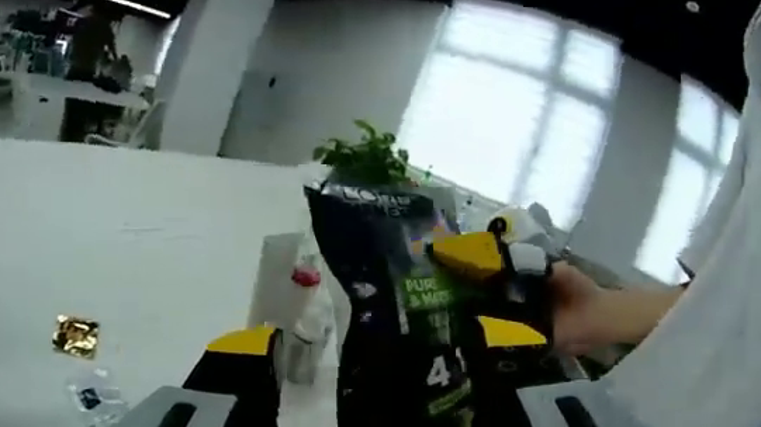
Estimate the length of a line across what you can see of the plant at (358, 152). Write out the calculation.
True size: about 32.2 cm
Endpoints: (330, 140), (405, 174)
Size in the image = sqrt((405 - 330)^2 + (174 - 140)^2) = 82 px
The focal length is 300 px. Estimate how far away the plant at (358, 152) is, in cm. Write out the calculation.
Depth = focal length * true size / size in the image = 300 * 32.2 / 82 = 117.8 cm
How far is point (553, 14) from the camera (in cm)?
207.8
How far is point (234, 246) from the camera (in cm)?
57.8
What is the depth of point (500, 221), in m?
0.274
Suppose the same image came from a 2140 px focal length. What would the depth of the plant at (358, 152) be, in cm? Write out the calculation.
Depth = focal length * true size / size in the image = 2140 * 32.2 / 82 = 840.3 cm
